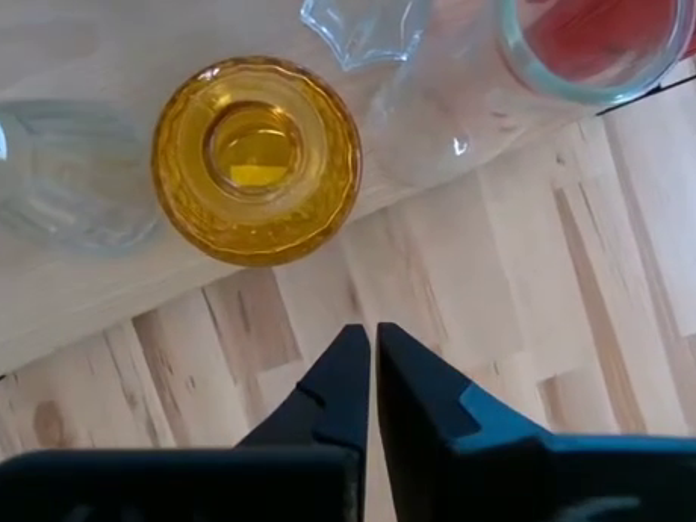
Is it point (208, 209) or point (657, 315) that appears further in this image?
point (657, 315)

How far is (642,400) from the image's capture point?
326 millimetres

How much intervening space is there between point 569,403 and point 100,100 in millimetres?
323

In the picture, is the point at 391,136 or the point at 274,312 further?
the point at 274,312

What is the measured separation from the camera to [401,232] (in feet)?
0.983

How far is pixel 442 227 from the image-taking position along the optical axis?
0.993 ft

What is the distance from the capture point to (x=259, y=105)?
0.482ft

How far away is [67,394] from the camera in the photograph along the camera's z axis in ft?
0.914

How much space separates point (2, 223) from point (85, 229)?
0.039m

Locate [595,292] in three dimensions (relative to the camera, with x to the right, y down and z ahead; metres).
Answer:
(0.156, 0.020, 0.318)

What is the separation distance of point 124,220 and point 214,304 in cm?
7.5

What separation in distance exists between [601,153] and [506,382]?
155 millimetres

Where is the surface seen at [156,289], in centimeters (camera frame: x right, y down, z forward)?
(-9.5, 1.4, 23.9)

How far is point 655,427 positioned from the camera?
0.328m

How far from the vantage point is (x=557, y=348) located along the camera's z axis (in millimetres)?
316

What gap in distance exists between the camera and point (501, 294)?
0.310 m

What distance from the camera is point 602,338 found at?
320 mm

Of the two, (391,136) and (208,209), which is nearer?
(208,209)

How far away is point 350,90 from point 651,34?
0.497ft

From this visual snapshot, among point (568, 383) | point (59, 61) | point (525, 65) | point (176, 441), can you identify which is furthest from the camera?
point (568, 383)

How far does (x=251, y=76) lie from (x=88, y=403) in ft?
0.746

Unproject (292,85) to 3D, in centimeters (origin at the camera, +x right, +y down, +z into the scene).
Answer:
(-1.8, -5.5, 15.4)

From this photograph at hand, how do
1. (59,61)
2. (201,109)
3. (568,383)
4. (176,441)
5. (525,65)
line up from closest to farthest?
1. (525,65)
2. (201,109)
3. (59,61)
4. (176,441)
5. (568,383)
